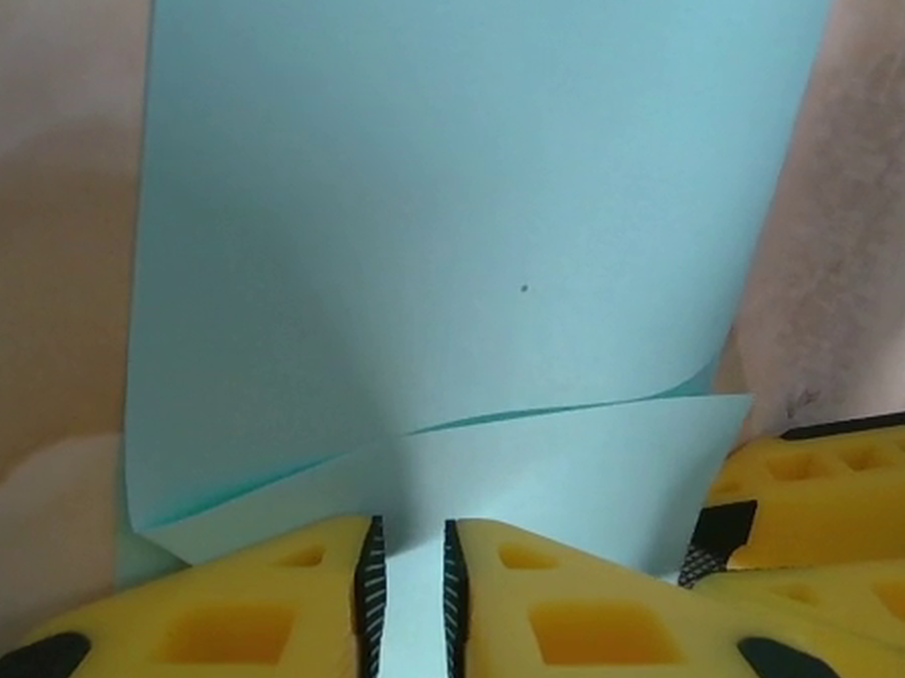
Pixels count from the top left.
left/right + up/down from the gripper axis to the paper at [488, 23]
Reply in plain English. The alignment correction needed for the paper at [488, 23] in gripper coordinates is 0.3in right and 2.3in up.
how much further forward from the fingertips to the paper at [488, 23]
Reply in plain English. The axial distance from the jaws to the paper at [488, 23] is 0.6in.
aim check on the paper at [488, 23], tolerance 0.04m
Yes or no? no
